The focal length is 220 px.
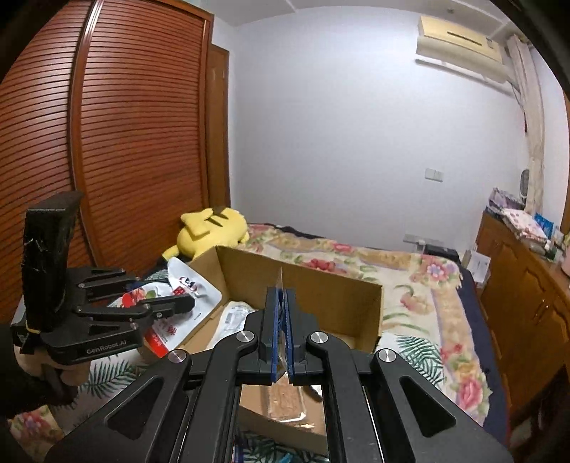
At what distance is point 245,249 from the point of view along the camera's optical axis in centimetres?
114.6

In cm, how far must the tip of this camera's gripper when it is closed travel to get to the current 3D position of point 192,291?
11.0

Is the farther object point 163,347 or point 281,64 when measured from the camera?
point 281,64

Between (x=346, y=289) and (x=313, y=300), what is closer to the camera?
(x=346, y=289)

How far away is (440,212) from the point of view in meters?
1.528

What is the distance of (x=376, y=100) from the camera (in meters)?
1.399

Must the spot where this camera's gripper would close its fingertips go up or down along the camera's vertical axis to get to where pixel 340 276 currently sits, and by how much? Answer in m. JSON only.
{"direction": "down", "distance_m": 0.024}

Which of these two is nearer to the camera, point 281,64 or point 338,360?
point 338,360

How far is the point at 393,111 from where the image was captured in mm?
1381

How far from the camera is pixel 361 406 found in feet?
0.142

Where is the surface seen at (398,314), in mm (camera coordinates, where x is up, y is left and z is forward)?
(-305, -465, 726)

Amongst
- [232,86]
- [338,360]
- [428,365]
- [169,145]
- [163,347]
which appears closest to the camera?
[338,360]

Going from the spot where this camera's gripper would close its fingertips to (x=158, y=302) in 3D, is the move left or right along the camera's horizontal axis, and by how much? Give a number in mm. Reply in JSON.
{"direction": "left", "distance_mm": 104}

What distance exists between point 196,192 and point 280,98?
4.100ft

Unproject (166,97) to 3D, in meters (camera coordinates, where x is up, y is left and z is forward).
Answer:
(0.625, 0.509, 0.750)

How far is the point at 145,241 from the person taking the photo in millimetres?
841

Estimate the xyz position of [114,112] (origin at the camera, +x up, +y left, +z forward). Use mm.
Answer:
(463, 615, 545)

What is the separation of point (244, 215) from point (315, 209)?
2.588ft

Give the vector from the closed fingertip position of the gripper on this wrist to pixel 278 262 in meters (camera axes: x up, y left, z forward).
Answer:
(-0.006, 0.002, 0.225)

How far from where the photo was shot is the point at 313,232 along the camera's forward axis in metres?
2.108

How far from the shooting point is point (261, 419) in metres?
0.137

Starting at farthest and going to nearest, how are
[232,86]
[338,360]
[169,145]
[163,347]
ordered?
1. [232,86]
2. [169,145]
3. [163,347]
4. [338,360]

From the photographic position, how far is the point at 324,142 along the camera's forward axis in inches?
67.88

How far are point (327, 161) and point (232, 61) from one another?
1448 millimetres

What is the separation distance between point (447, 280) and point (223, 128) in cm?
217.2

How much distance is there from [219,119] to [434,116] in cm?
191.0

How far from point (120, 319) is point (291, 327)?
0.134 m
